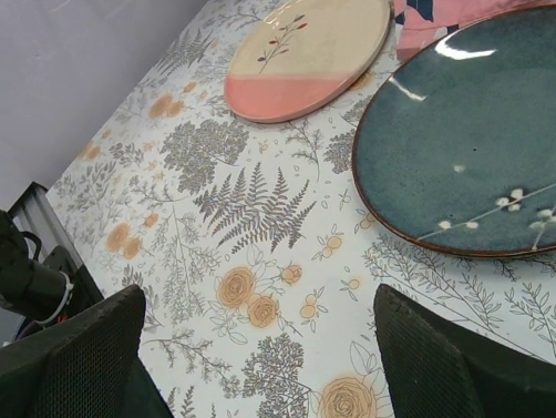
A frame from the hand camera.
toward the cream-pink plate at x=321, y=39, the camera-relative depth direction for the dark teal plate at x=484, y=152: farther
The cream-pink plate at x=321, y=39 lies, in relation to the dark teal plate at x=484, y=152, on the left side of it in the image.
For the dark teal plate at x=484, y=152 versus the cream-pink plate at x=321, y=39 in the camera frame, the vertical direction is down.
